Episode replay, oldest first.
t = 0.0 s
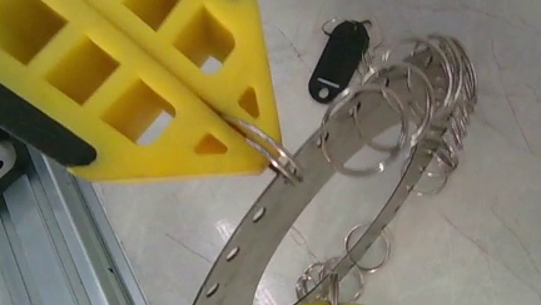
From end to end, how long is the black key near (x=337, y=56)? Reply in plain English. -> Judging from the image, the black key near (x=337, y=56) is about 1.9 inches long.
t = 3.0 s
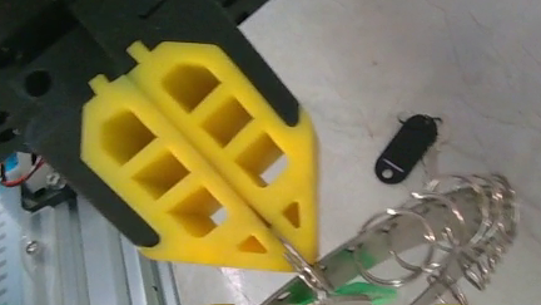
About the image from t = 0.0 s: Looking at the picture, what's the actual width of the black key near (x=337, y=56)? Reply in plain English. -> The breadth of the black key near (x=337, y=56) is about 0.8 inches.
